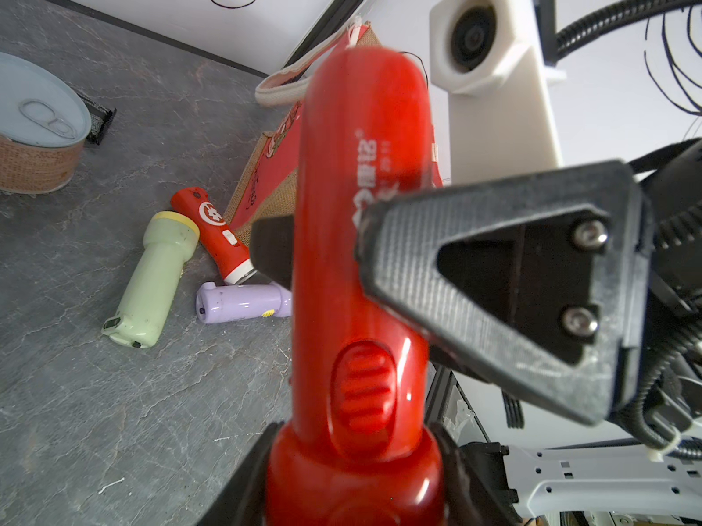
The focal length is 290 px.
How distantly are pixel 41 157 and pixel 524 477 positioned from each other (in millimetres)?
560

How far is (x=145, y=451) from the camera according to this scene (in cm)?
23.9

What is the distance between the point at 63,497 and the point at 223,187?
1.088 ft

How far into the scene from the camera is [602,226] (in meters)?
0.07

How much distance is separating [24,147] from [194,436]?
0.25m

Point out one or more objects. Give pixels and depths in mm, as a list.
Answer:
- pale green flashlight [152, 283]: 264 mm
- round tin [16, 122]: 216 mm

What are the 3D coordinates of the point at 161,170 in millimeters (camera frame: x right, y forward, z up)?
(-227, 357, 104)

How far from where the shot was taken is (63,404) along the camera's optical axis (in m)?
0.22

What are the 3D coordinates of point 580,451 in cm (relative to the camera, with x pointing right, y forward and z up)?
(27.0, 33.9, -20.8)

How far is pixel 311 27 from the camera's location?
2.082ft

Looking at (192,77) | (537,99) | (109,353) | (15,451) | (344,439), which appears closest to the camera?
(344,439)

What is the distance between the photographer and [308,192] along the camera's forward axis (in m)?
0.07

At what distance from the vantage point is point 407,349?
64 millimetres

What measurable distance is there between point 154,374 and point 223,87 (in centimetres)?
45.2

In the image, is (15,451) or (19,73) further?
(19,73)

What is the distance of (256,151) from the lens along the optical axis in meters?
0.49

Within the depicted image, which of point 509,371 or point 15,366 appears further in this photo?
point 15,366

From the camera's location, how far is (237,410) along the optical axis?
30.7cm
